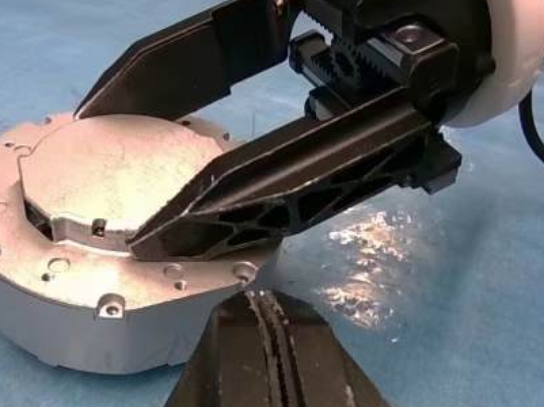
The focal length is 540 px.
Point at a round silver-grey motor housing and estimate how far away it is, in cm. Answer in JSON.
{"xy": [53, 197], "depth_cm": 13.0}
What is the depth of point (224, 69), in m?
0.163
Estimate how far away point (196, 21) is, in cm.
15.4
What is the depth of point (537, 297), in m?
0.188
